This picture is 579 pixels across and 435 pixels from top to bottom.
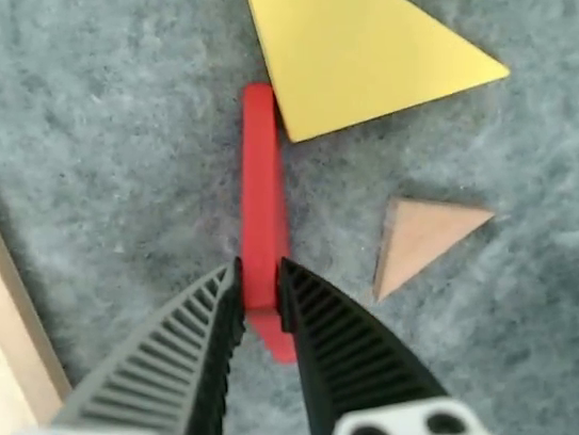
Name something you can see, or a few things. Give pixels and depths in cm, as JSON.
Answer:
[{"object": "small unpainted wooden triangle", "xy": [421, 236], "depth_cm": 14.8}, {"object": "red wooden triangle", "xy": [262, 203], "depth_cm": 12.0}, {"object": "yellow wooden triangle", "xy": [352, 38], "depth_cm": 12.3}]

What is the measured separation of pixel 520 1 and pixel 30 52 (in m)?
0.129

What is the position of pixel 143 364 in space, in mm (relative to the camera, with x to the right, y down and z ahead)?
(-26, 26, 86)

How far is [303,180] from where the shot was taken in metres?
0.142

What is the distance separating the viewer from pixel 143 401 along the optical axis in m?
0.079

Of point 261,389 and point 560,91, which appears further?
point 261,389

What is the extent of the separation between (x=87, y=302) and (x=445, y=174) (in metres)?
0.114

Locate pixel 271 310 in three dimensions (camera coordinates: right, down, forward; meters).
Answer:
(-0.004, 0.022, 0.115)

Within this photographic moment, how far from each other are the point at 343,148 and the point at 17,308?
3.97 inches

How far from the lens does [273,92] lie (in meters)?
0.127

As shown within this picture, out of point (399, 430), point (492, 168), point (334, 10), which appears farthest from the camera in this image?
point (492, 168)

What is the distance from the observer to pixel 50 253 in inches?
5.39

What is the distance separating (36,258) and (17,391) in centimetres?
4.0

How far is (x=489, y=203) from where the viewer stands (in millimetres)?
151

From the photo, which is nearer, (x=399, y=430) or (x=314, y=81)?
(x=399, y=430)

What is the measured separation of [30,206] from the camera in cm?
13.2

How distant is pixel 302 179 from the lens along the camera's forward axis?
142 millimetres

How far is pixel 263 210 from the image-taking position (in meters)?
0.119
